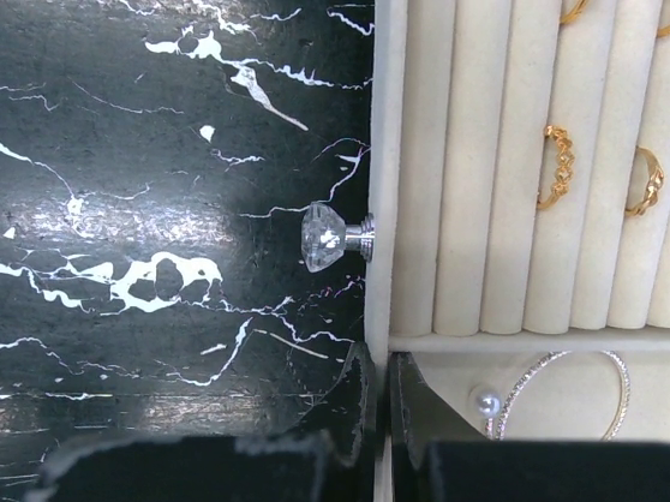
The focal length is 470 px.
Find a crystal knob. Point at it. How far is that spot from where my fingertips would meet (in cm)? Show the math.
Where the fingertips would meet: at (383, 354), depth ≈ 14.9 cm
Crystal knob: at (327, 234), depth ≈ 13.2 cm
Ahead = object depth − fingertip depth = 13.2 − 14.9 = -1.7 cm
Right of the fingertips ≈ -1.6 cm
Down from the fingertips ≈ -3.6 cm
Total distance = √(ahead² + right² + down²) = √((-1.7)² + (-1.6)² + (-3.6)²) = 4.3 cm
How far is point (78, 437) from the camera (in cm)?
20.3
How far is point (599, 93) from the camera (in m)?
0.18
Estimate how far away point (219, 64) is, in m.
0.18
